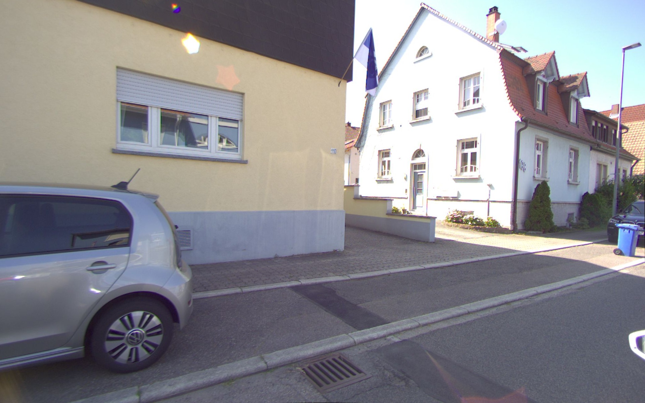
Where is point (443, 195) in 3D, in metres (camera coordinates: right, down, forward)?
(5.89, -0.37, 16.36)

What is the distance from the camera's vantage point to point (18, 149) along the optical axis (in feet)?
15.7

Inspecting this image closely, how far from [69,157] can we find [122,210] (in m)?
3.37

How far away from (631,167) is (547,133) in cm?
1816

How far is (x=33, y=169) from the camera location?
16.0ft

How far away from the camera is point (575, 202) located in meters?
18.5

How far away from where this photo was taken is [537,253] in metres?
9.30

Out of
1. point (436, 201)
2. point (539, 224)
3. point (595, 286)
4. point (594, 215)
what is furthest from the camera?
point (594, 215)

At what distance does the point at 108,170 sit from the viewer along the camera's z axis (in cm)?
543

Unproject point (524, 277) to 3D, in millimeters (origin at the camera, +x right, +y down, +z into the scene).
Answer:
(3880, 1386, 6440)

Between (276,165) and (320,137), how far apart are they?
4.43 feet

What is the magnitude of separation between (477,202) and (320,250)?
9.86m

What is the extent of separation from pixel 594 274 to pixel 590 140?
1546 centimetres

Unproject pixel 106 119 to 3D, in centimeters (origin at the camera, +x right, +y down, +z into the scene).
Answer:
(-356, -133, 538)

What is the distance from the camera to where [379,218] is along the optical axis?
12315 millimetres

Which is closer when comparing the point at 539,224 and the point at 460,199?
the point at 539,224

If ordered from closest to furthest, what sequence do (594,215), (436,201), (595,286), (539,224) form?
(595,286)
(539,224)
(436,201)
(594,215)

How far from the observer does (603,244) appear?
38.3 feet

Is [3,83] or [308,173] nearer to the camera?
[3,83]

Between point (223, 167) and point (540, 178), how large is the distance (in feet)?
44.6

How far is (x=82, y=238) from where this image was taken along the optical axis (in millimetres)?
2546

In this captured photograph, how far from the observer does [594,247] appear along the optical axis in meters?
10.9

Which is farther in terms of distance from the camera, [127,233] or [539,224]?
[539,224]
